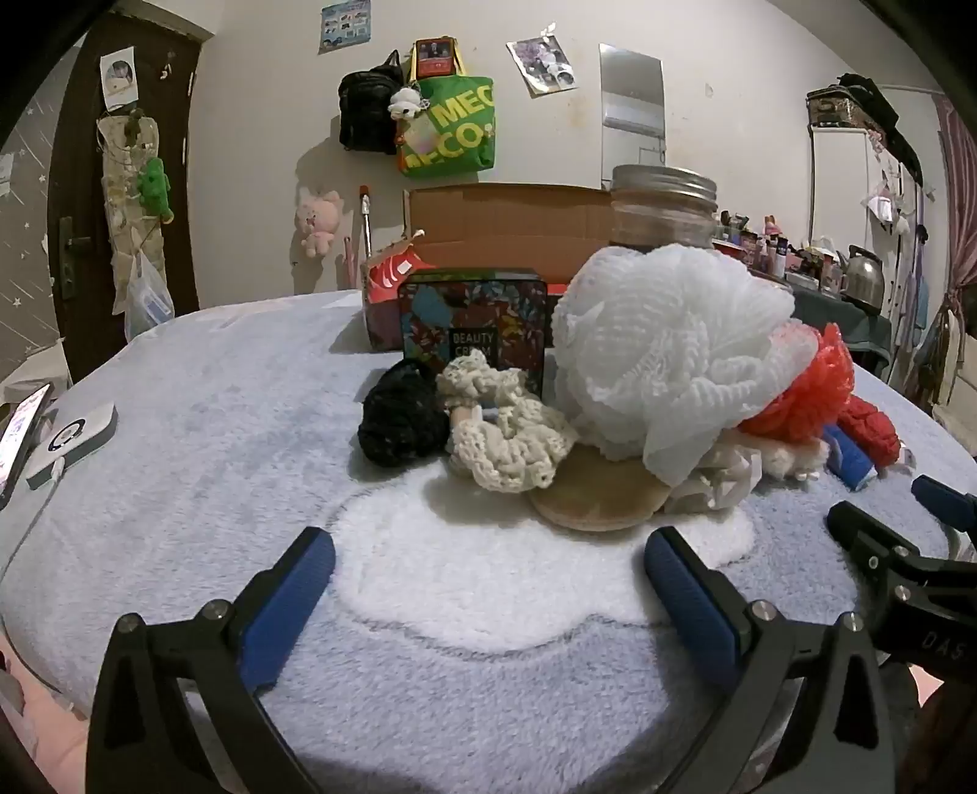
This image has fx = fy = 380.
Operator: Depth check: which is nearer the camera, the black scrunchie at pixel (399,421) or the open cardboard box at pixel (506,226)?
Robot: The black scrunchie
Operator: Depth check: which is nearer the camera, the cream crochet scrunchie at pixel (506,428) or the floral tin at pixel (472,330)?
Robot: The cream crochet scrunchie
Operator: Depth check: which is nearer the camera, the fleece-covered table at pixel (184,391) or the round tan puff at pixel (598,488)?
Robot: The round tan puff
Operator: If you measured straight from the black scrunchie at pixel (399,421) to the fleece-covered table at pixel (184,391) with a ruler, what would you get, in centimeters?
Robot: 20.5 centimeters
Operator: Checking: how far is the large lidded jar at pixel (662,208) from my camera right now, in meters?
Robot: 0.137 meters
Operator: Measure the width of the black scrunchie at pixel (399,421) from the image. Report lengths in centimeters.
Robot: 3.4 centimeters
